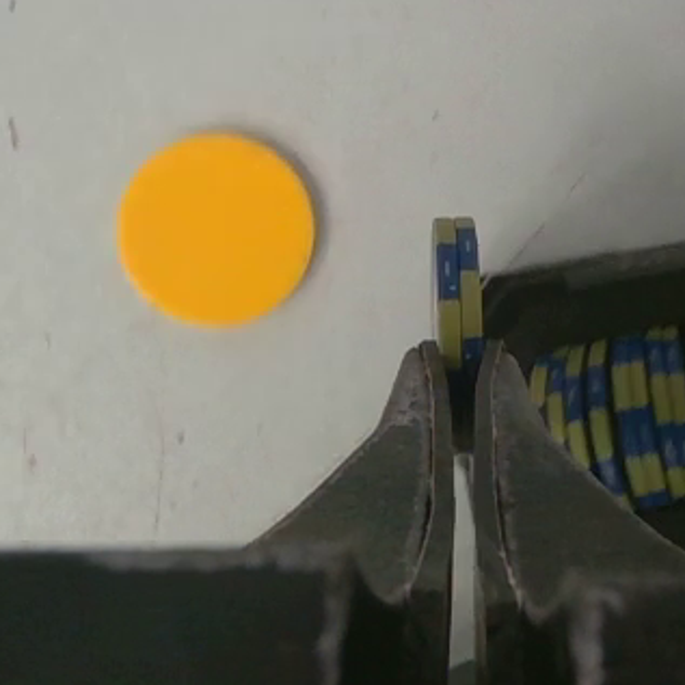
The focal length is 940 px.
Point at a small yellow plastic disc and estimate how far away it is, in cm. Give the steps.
Location: (215, 219)
Edge pixels: (119, 229), (314, 229)
Size in the image = 314 - 119 = 195 px
Real size ≈ 5.0 cm
Depth = focal length * real size / size in the image = 940 * 5.0 / 195 = 24.1 cm
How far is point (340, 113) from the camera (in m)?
0.249
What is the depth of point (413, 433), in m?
0.105
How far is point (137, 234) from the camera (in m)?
0.239
